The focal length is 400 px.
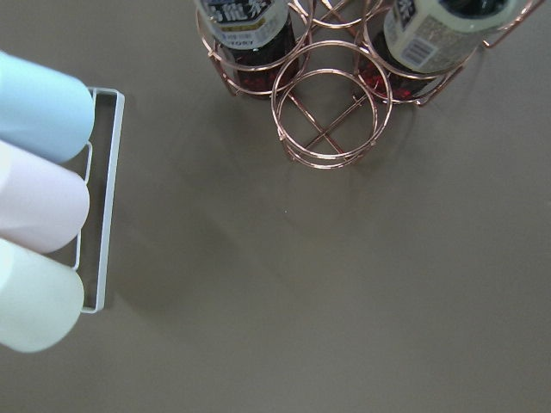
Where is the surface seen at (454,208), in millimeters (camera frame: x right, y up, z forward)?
(165, 0, 371)

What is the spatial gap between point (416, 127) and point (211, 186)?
201 millimetres

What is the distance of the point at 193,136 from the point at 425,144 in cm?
22.0

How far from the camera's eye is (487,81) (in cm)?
36.9

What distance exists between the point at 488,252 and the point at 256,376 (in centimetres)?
24.6

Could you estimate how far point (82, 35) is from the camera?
0.391 meters

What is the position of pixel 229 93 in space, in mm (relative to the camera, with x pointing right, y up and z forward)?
(-45, 111, 385)

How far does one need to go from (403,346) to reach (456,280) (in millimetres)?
78

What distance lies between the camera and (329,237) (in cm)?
37.8

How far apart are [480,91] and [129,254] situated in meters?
0.366

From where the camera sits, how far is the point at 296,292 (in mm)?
380

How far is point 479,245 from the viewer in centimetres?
37.0

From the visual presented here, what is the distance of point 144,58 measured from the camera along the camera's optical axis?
15.31 inches

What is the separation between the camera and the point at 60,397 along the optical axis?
1.264 feet

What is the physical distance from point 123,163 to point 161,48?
0.118 metres

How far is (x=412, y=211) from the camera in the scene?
373 mm

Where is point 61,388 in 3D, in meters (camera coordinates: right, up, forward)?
(-0.207, -0.174, 0.386)

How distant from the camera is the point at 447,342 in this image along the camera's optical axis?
371mm
